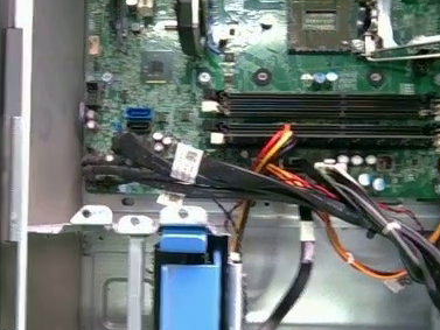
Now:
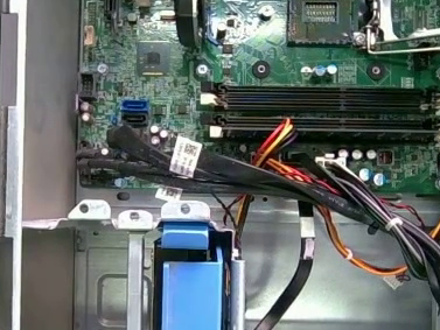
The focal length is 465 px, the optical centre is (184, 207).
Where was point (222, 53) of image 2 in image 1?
[224, 61]
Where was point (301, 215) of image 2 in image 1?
[301, 219]
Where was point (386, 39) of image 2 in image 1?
[386, 46]
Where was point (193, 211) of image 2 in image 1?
[191, 216]
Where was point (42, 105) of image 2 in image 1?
[48, 114]
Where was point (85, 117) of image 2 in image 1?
[91, 124]
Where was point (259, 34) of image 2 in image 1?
[260, 42]
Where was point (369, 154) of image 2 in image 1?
[369, 159]
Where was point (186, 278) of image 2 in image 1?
[184, 280]
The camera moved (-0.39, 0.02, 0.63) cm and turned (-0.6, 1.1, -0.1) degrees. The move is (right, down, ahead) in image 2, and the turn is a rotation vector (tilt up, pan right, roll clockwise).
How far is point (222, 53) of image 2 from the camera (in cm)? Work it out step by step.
In image 1: (224, 61)
Lens distortion: small
With the camera's turn undone = (224, 61) rotated by (0.6, -1.1, 0.1) degrees = (215, 56)
Shift in x = 215 - 222 = -7 px, too small to triangulate
Depth by eye ≈ 30.5 cm
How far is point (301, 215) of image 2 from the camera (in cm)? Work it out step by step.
In image 1: (301, 219)
Lens distortion: small
With the camera's turn undone = (301, 219) rotated by (0.6, -1.1, 0.1) degrees = (292, 214)
Shift in x = 292 - 301 = -9 px, too small to triangulate
Depth by eye ≈ 25.9 cm
